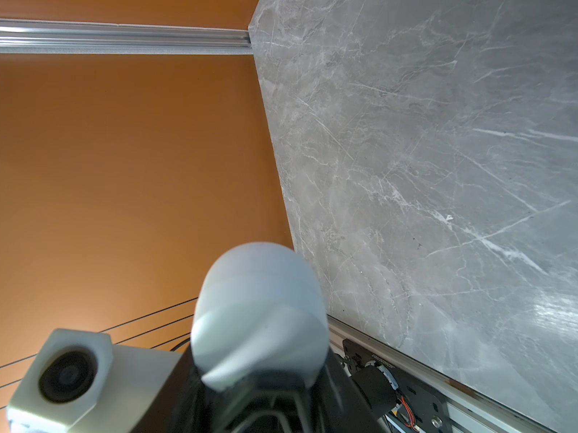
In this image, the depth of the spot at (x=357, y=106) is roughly 15.0 in.
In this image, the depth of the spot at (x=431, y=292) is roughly 13.5 in.
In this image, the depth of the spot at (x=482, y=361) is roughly 12.2 in.
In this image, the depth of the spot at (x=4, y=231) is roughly 16.9 in.
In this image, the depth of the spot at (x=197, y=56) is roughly 24.7 in.
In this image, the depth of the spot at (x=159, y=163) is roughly 22.4 in.
